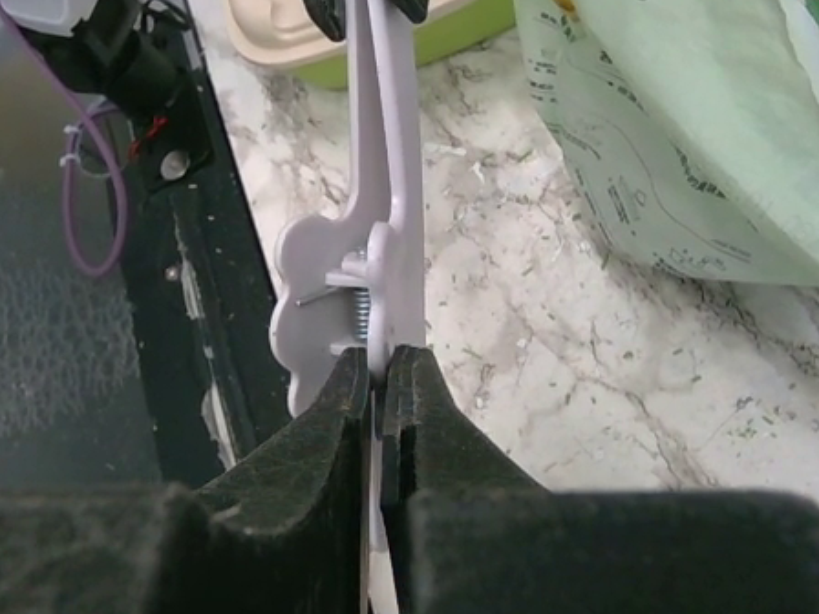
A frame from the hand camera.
**Question:** To centre the soft mint-green plastic bag at pixel <706, 95> in a zoomed-in view, which direction should the image itself be dragged, left or right?
**Answer:** Left

**Question:** Which direction, right or left, would you tug the soft mint-green plastic bag at pixel <706, 95> to get it farther from the middle of the image?
**Answer:** Right

